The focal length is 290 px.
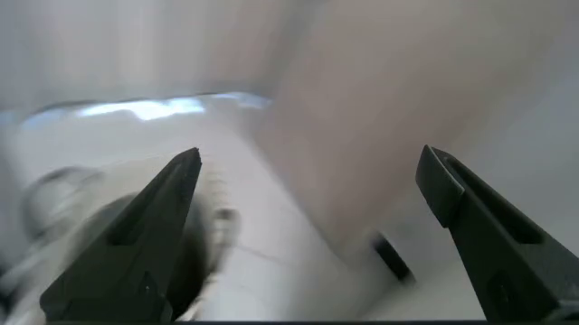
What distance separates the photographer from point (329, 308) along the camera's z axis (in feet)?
3.64

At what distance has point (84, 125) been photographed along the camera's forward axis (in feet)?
3.80

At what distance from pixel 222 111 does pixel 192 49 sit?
379mm

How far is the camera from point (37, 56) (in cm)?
89.8

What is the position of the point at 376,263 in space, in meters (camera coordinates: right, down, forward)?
(0.419, 0.480, 1.349)

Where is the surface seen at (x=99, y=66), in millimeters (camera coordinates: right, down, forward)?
(-684, -344, 1045)

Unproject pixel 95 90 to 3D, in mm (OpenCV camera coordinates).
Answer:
(-749, -274, 1123)

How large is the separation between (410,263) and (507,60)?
0.84m

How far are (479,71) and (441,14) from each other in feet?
0.64

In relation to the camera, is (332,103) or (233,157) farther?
(233,157)

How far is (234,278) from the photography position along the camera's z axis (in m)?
1.02

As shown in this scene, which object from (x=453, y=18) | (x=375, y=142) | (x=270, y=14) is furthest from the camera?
(x=270, y=14)

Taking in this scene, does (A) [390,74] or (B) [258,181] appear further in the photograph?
(B) [258,181]

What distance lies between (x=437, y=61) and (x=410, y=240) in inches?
28.33

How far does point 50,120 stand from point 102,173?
70.2 cm

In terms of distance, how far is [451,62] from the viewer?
0.82 metres

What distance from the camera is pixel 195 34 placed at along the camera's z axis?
117.8cm

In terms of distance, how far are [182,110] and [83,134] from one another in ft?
1.43

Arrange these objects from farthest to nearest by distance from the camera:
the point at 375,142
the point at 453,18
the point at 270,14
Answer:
the point at 270,14
the point at 375,142
the point at 453,18

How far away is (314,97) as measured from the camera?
3.781 ft

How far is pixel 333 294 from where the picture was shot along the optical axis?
3.776 feet

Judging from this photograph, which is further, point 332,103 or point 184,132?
point 184,132

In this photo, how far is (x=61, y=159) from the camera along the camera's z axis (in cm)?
104.2
